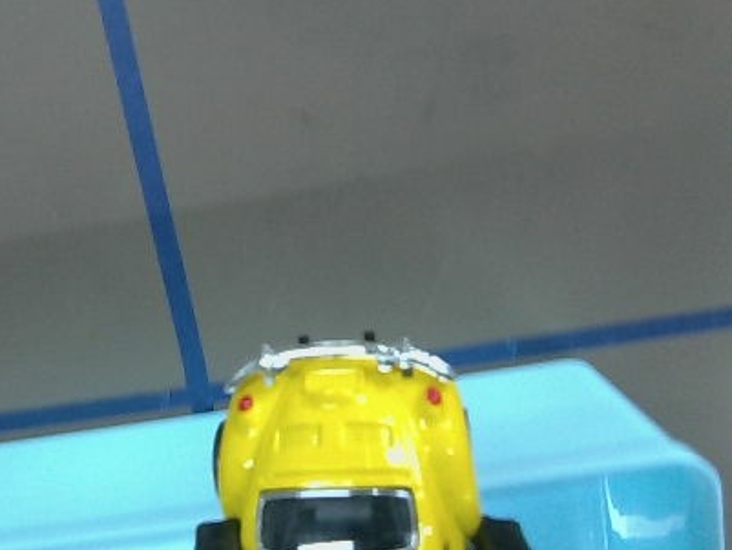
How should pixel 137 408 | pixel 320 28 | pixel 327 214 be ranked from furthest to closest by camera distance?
pixel 137 408
pixel 327 214
pixel 320 28

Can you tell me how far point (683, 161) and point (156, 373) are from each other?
236 millimetres

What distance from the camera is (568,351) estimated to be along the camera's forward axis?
1.209ft

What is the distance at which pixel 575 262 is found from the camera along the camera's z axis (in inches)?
13.95

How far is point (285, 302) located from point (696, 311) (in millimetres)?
171

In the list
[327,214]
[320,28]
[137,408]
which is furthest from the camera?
[137,408]

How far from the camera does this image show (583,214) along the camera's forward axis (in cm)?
34.8

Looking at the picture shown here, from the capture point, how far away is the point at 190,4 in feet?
1.051

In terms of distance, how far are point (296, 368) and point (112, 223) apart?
21.0cm

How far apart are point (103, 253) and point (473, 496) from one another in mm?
240

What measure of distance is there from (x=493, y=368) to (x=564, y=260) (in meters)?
0.055

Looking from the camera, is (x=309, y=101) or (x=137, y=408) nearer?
(x=309, y=101)

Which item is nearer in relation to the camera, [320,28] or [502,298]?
[320,28]

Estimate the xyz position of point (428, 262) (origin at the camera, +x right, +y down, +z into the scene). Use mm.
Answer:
(25, -5, 353)

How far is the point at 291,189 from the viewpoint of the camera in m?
0.343

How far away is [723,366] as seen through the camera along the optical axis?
0.388m

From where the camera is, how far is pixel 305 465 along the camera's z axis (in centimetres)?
14.6

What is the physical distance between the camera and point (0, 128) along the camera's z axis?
1.093 ft

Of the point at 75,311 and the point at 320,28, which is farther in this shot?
the point at 75,311

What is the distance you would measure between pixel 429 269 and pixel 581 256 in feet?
0.203

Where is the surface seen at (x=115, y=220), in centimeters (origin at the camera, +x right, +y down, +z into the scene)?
(-10.4, -2.3, 34.5)

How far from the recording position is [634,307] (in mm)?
363

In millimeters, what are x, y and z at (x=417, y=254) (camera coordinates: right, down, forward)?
(21, -8, 352)
